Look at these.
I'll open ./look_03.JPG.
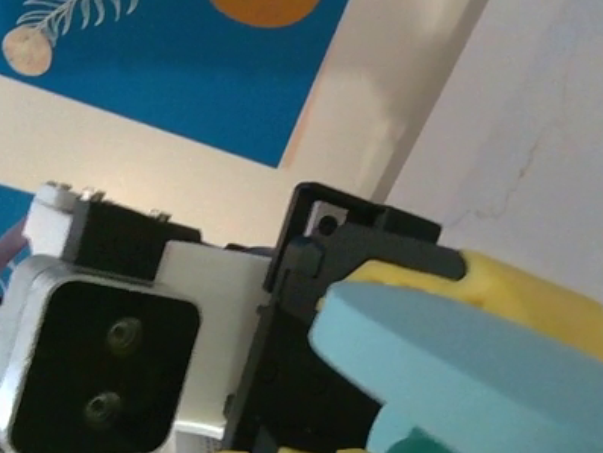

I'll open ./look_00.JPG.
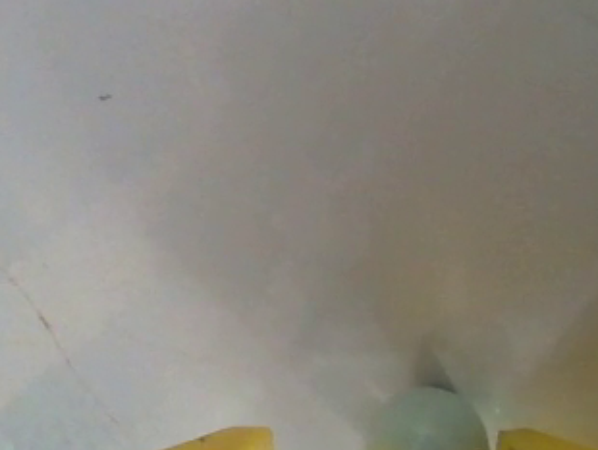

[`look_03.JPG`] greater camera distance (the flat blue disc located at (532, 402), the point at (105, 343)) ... the point at (105, 343)
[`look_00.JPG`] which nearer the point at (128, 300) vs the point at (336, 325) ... the point at (336, 325)
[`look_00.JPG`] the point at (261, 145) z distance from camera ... 8.8 centimetres
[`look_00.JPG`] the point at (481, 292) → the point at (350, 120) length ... 2.4 centimetres
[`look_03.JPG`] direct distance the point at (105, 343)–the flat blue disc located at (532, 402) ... 9.7 centimetres
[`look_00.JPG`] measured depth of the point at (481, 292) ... 8.3 centimetres
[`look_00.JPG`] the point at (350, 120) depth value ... 7.9 centimetres
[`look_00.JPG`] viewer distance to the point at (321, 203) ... 8.8 centimetres
